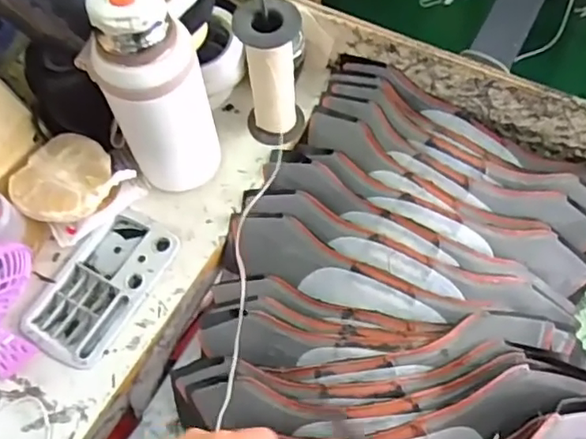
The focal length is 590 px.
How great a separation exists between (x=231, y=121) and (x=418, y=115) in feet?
0.647

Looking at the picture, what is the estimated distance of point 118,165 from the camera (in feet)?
1.974

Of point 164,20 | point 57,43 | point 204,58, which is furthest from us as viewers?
point 204,58

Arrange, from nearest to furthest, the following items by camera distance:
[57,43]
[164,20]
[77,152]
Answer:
[164,20]
[57,43]
[77,152]

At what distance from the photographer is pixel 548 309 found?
0.506 m

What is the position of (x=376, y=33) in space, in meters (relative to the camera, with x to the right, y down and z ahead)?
(0.084, -0.186, 0.585)

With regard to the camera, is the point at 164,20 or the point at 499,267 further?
the point at 499,267

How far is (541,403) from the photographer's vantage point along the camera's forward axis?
424 mm

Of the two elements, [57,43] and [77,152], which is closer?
[57,43]

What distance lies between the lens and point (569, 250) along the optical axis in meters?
0.536

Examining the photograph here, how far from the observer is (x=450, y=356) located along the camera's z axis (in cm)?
45.3

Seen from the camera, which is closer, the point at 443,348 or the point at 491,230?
the point at 443,348

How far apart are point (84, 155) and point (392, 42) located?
0.318 meters

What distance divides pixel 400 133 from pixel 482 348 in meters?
0.237

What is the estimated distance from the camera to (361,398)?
17.44 inches

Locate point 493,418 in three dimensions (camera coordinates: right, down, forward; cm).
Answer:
(14.6, 14.6, 42.8)

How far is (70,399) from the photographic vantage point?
49.8 cm

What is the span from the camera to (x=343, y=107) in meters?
0.625

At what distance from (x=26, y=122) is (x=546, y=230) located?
0.487 meters

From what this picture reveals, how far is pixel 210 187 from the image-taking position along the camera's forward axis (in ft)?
1.947

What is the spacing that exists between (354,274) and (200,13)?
11.21 inches

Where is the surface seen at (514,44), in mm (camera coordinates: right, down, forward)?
(512, -404, 1348)

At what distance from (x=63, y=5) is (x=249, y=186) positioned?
0.759 feet
